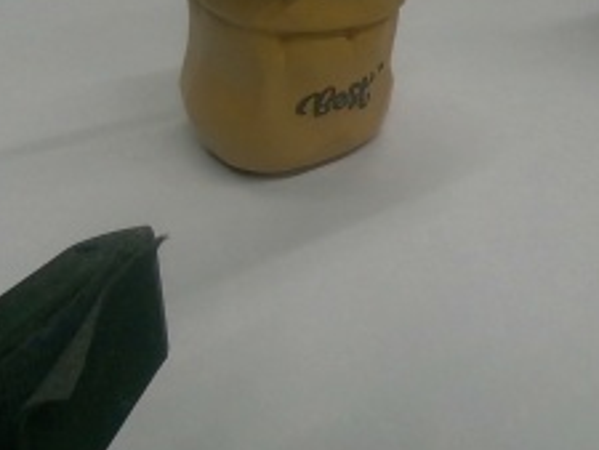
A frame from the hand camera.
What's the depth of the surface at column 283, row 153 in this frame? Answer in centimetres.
Roughly 21.5 centimetres
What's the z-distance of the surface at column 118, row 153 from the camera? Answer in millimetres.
Roughly 235 millimetres
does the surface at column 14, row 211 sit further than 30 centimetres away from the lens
Nope
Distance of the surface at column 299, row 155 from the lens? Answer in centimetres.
Roughly 21.9 centimetres
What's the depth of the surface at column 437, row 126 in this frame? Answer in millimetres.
Roughly 257 millimetres
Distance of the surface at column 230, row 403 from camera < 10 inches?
Yep
